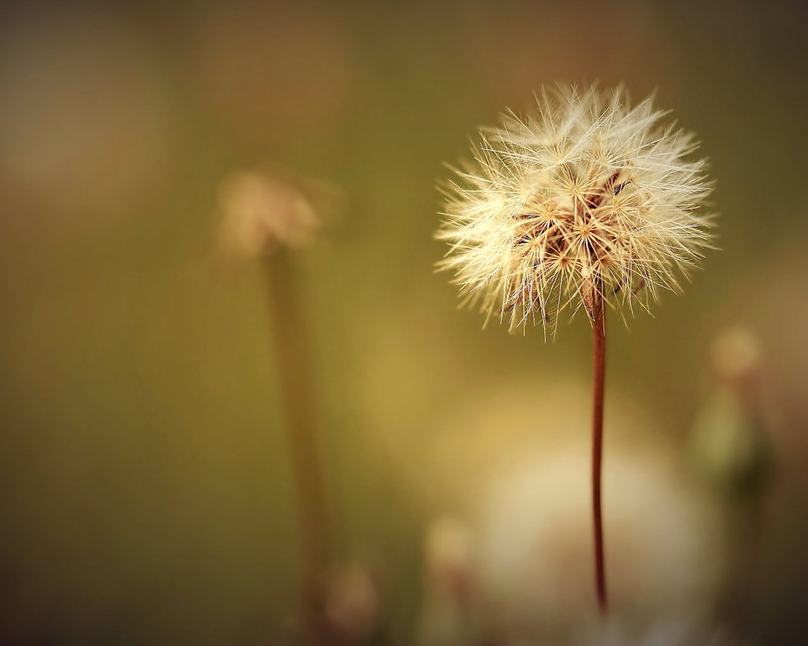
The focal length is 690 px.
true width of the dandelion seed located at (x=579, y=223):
3.0 centimeters.
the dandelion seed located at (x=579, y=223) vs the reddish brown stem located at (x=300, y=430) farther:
The reddish brown stem.
